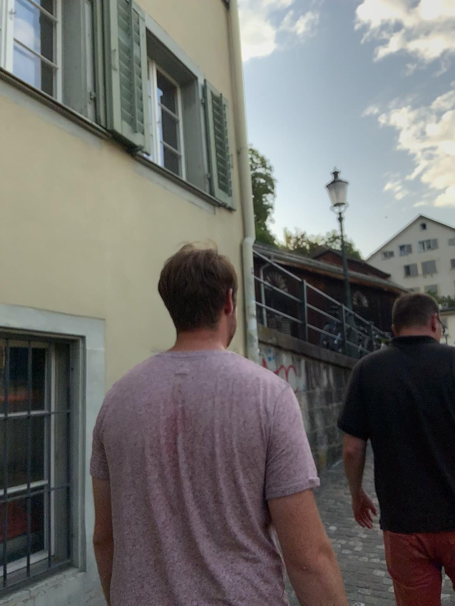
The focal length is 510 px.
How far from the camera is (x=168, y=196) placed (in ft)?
13.7

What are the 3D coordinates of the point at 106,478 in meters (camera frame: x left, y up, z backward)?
(0.26, -0.37, -1.07)

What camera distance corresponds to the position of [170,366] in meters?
1.10

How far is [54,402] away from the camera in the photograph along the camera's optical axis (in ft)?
10.2

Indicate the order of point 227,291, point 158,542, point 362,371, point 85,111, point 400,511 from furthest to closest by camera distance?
point 85,111 > point 362,371 > point 400,511 > point 227,291 > point 158,542

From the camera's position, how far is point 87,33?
11.4 ft

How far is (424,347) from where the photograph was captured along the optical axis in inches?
74.7

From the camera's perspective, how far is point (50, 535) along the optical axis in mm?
2936

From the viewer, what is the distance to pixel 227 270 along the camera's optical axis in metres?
1.25

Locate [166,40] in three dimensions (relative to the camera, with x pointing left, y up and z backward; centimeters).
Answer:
(54, 224, -438)

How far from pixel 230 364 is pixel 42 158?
236 cm

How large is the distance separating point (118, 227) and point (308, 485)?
280 centimetres

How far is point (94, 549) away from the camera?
1.14 meters

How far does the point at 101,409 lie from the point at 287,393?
1.35 feet

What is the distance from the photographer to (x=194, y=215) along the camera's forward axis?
457 cm

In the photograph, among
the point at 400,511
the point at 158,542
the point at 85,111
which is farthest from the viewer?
the point at 85,111

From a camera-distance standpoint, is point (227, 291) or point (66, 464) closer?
point (227, 291)

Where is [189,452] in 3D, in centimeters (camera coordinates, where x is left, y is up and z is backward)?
(8, -30, -100)

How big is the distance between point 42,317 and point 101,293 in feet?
1.83

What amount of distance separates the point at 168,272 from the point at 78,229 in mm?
2173

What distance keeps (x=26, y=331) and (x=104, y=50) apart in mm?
2005

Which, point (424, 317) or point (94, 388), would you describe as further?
point (94, 388)
